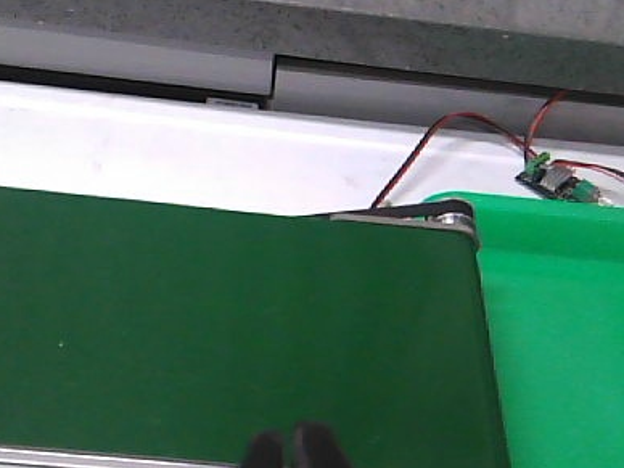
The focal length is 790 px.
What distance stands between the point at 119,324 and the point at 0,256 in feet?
0.227

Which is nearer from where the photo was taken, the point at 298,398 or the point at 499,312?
the point at 298,398

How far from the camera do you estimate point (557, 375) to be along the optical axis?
17.39 inches

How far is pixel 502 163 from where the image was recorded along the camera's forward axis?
1.889 ft

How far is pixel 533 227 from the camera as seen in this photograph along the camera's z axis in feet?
1.634

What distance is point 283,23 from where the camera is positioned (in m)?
0.522

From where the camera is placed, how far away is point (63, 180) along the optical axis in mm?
506

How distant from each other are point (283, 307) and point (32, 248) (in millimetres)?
123

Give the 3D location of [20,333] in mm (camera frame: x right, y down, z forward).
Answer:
(-127, 43, 339)

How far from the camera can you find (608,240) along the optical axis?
502 millimetres

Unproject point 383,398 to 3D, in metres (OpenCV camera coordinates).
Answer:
(0.031, 0.071, 0.340)

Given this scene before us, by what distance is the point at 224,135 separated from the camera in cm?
56.0

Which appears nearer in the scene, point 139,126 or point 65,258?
point 65,258

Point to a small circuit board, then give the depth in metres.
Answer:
[557,179], 0.554 metres

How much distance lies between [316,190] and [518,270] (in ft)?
0.460

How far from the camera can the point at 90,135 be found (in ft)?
1.775

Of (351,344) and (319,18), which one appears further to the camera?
(319,18)

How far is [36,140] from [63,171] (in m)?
0.037
